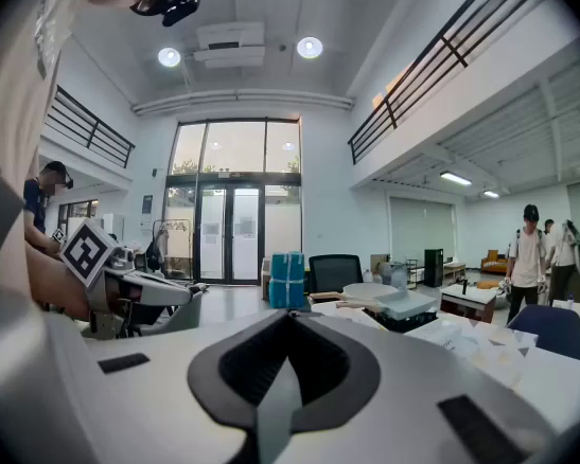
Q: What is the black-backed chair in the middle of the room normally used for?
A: It is normally used for sitting on, such as when working at a desk.
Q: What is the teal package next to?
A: The teal package is next to a chair with a black back.
Q: How far into the scene is the point at (204, 158), counting from the camera? A rough figure will do. Write numbers in words.
A: three hundred seventy-eight centimetres
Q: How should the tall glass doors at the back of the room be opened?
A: Gently, by the handles
